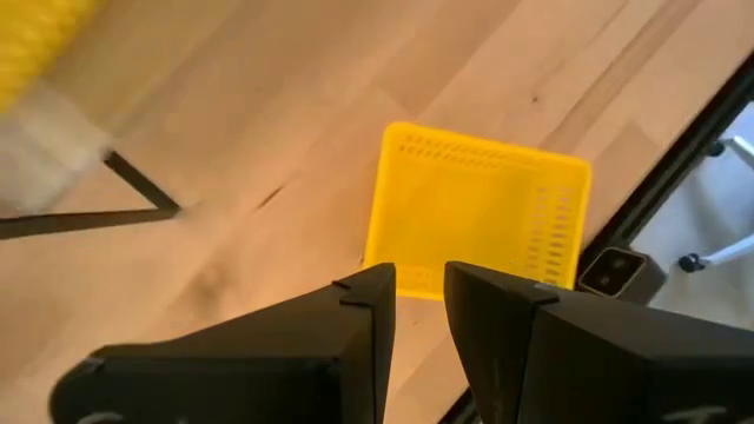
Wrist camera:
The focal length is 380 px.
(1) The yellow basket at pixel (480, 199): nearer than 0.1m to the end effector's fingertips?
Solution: no
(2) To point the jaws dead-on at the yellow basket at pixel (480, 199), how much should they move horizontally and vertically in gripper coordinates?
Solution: right: 0.076m, then down: 0.044m
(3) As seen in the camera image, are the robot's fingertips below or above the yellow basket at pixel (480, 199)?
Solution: below
